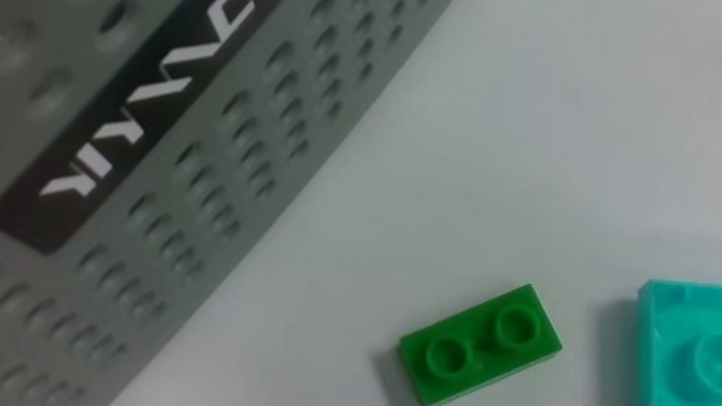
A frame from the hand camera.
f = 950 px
Is the green block @ (494, 340) closer to the left or right edge of the photo?
Answer:
right
With columns numbered from the left edge, is the column shift that would bring the green block @ (494, 340) to the centre negative or positive?
Answer:
negative
